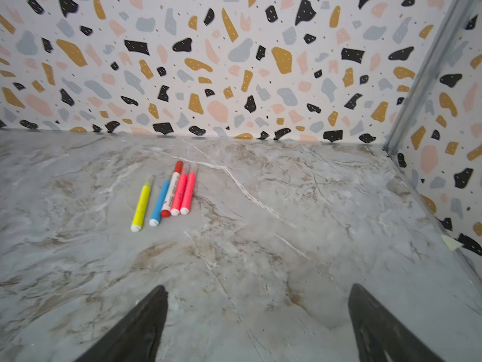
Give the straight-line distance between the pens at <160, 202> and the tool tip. 342 mm
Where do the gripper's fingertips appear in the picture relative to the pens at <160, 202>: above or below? below
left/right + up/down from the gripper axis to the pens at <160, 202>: left 182 mm / down 121 mm
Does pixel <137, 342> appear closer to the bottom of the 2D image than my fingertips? yes
